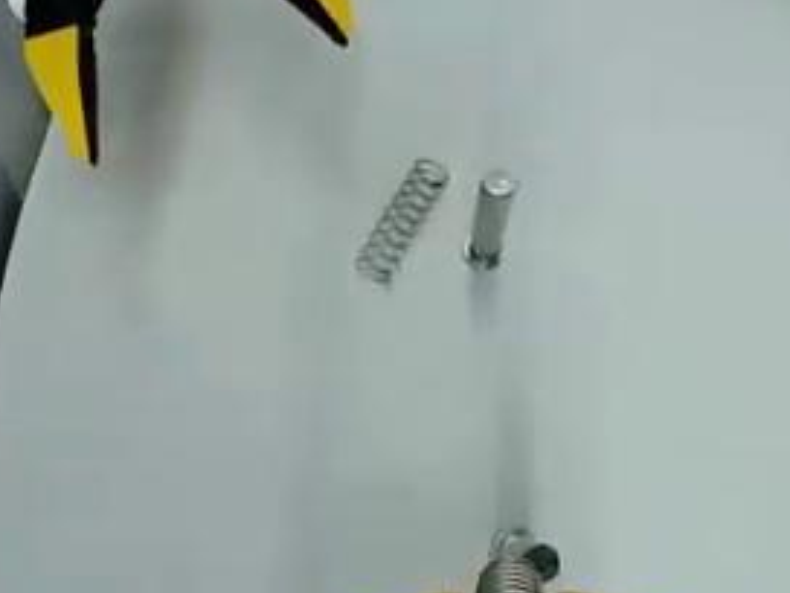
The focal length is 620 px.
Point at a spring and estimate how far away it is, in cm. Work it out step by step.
Position in the image: (416, 196)
Opposite edges: (369, 277), (435, 160)
Size in the image = sqrt((435 - 369)**2 + (277 - 160)**2) = 134 px
Real size ~ 5.5 cm
Depth = focal length * real size / size in the image = 620 * 5.5 / 134 = 25.4 cm
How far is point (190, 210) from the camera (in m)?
0.241
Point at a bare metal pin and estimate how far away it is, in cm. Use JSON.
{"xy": [495, 190], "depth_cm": 19.0}
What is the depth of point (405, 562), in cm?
20.8
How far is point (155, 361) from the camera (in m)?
0.221
